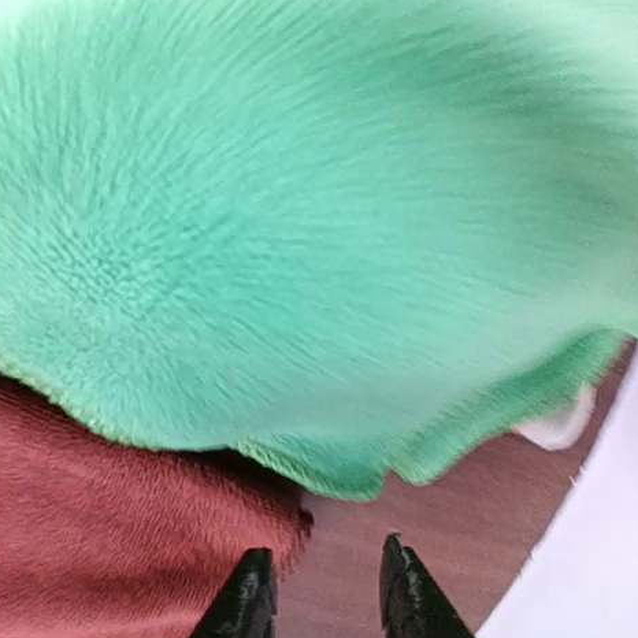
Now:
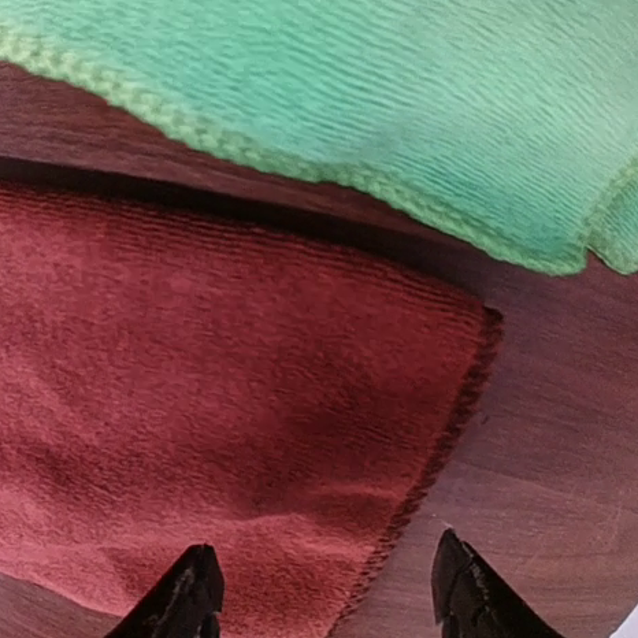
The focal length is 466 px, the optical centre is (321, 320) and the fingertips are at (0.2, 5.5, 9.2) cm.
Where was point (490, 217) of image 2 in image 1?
[313, 461]
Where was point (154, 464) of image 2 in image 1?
[44, 585]
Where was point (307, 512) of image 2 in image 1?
[159, 630]
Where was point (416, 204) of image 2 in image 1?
[259, 454]
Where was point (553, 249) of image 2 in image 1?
[358, 479]
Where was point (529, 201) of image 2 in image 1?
[345, 448]
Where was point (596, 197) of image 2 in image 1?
[399, 443]
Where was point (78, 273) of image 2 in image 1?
out of view
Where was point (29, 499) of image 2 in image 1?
out of view
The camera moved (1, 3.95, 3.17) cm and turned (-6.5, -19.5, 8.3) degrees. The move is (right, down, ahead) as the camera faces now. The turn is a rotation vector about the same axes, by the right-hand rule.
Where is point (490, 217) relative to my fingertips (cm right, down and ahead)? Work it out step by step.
Match in image 1: (313, 461)
Lens distortion: large, but it has little effect on this depth
With the camera's turn undone = (313, 461) rotated by (6.5, 19.5, -8.3) degrees = (492, 399)
Shift in y = 399 - 217 = 182 px
Pixels from centre = 399 - 320 = 79 px
Depth = (focal length · move down - pixels from centre · move ahead) / shift = (466 · 3.95 - 79 · 3.17) / 182 = (1840.7 - 250.43) / 182 = 1590.27 / 182 = 8.7 cm
Right of the camera ≈ 3.4 cm
Down from the camera ≈ -2.1 cm
From the fingertips = (right, down, depth) - fingertips = (3.4, -2.1, 8.7) - (0.2, 5.5, 9.2) = (3.2, -7.6, -0.5) cm
Would closing now pinch that exact spot? no
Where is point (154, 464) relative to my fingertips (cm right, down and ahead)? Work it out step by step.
Match in image 1: (44, 585)
Lens distortion: too large to triangulate
Depth ≈ 10.7 cm
Right of the camera ≈ -4.2 cm
Down from the camera ≈ 3.6 cm
From the fingertips = (right, down, depth) - fingertips = (-4.2, 3.6, 10.7) - (0.2, 5.5, 9.2) = (-4.4, -1.9, 1.5) cm
Would closing now pinch that exact spot? no
